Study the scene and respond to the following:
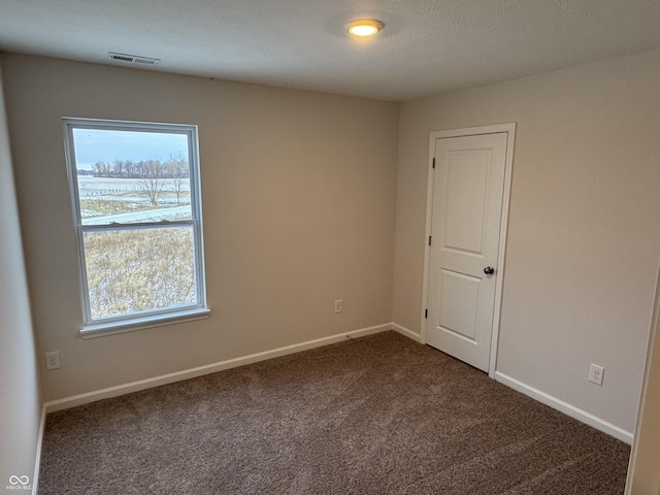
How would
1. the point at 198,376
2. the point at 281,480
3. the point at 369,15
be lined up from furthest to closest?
the point at 198,376, the point at 281,480, the point at 369,15

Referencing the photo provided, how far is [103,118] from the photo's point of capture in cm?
265

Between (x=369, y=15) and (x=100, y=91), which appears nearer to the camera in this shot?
(x=369, y=15)

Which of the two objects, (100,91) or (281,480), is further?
(100,91)

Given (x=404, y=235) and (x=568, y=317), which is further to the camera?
(x=404, y=235)

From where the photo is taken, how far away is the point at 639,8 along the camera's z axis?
166 cm

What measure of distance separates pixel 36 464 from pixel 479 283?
10.4 feet

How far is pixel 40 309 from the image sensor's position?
2602 millimetres

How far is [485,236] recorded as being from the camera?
3195mm

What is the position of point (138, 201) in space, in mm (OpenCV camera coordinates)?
(-1403, -336, 2908)

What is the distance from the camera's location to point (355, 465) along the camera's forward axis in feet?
7.28

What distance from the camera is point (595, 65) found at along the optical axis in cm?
241

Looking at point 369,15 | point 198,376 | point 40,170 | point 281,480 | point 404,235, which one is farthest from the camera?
point 404,235

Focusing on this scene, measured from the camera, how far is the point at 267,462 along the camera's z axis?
2246mm

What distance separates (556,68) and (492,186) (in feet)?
2.89

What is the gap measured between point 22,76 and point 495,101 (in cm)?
316

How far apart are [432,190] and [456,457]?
2202 millimetres

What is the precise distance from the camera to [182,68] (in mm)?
2693

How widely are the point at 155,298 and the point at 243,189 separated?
3.58 ft

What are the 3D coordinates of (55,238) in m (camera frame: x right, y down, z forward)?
(-1.79, -0.06, 2.59)

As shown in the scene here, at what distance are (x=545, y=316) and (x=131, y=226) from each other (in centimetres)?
304

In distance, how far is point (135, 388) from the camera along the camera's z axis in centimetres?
297

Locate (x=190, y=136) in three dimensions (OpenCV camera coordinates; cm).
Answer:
(-106, -84, 301)
